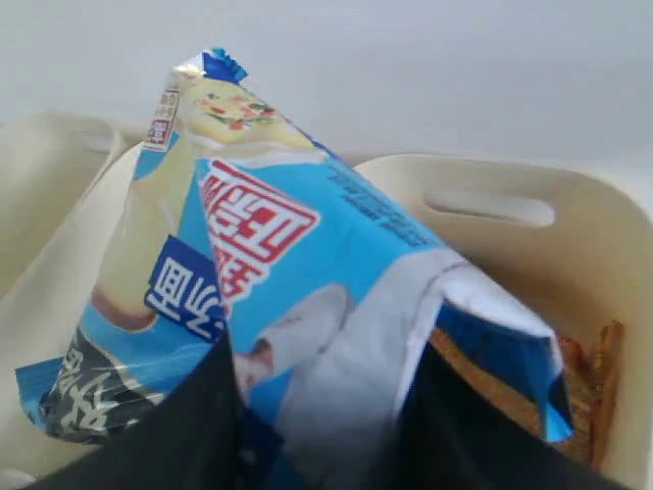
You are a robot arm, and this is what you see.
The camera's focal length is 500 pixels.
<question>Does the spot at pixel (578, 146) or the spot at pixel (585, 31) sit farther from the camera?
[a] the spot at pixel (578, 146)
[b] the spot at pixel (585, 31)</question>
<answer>a</answer>
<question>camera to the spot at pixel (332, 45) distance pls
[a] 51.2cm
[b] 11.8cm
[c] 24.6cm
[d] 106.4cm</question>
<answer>c</answer>
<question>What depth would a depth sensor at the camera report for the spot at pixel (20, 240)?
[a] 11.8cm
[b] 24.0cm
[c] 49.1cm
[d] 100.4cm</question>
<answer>c</answer>
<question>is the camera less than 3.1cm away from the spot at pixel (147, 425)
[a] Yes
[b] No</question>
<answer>b</answer>
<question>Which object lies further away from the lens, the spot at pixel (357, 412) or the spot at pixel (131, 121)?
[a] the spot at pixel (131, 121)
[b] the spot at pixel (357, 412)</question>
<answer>a</answer>
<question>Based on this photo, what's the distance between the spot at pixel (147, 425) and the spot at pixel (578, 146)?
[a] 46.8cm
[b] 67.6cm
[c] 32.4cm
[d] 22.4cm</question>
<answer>d</answer>
